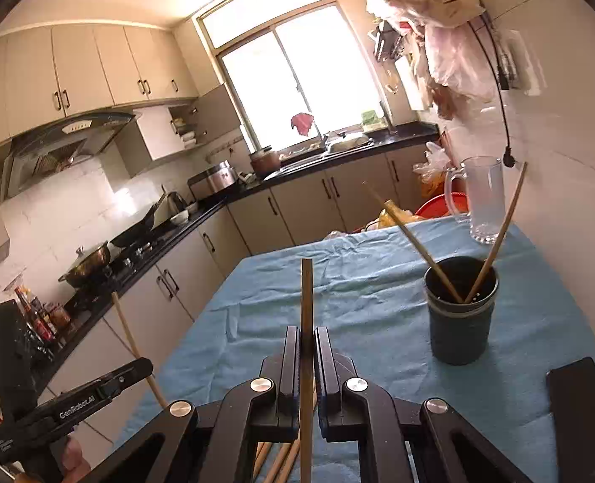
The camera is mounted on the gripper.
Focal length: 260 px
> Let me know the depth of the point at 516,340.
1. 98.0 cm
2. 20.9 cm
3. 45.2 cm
2. 20.9 cm
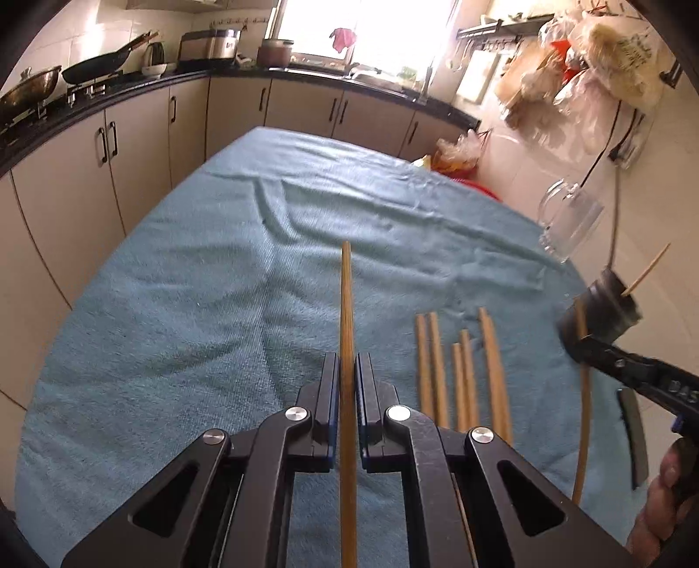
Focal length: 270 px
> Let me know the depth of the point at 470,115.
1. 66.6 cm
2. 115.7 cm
2. 115.7 cm
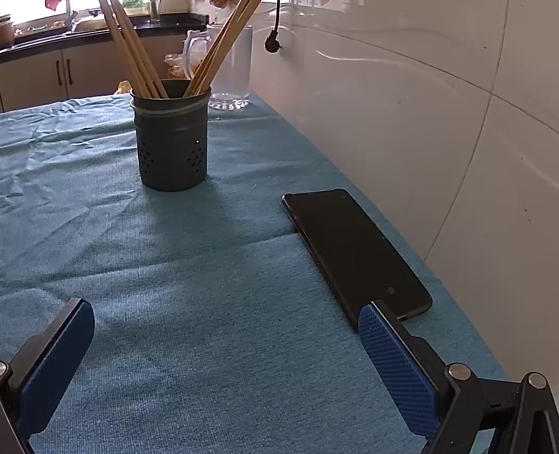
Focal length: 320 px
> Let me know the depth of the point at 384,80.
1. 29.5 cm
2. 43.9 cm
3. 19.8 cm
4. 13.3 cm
2. 43.9 cm
